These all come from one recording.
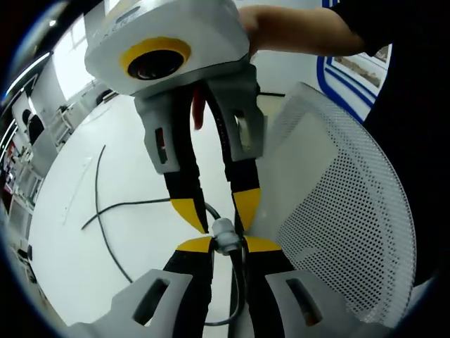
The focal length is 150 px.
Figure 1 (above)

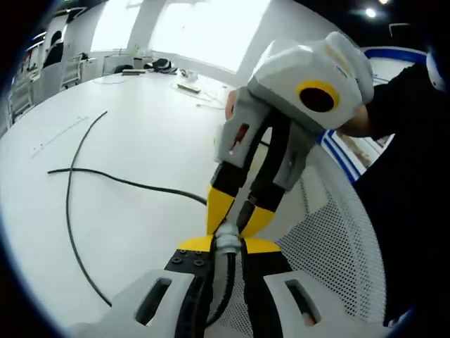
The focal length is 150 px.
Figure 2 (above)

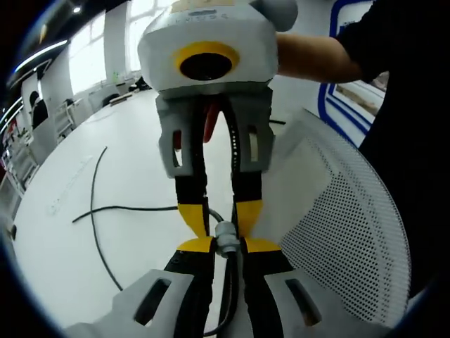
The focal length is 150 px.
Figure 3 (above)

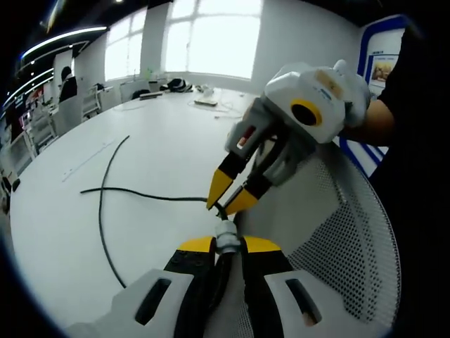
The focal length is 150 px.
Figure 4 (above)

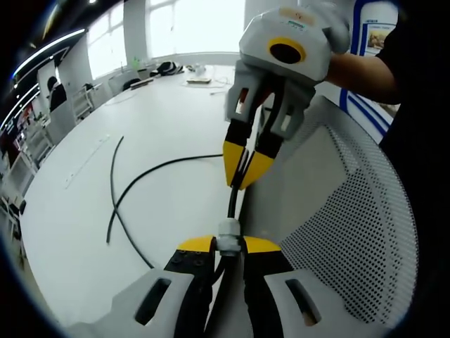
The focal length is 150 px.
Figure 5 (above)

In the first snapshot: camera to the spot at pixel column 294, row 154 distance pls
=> 0.198 meters
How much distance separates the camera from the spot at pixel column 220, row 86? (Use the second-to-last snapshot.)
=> 2.028 meters
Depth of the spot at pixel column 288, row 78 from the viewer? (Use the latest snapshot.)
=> 0.113 meters
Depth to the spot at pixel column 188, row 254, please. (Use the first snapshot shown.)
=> 0.076 meters
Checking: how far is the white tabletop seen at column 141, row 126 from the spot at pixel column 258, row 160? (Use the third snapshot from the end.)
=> 0.658 meters
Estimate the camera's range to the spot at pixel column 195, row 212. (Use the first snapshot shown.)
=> 0.114 meters
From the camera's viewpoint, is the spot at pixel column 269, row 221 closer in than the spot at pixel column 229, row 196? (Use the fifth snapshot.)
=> Yes
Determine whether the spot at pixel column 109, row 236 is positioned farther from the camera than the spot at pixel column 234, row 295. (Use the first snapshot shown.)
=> Yes
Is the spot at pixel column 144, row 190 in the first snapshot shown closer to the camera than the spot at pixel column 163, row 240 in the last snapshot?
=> No
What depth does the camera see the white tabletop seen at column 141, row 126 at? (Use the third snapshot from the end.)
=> 0.577 meters
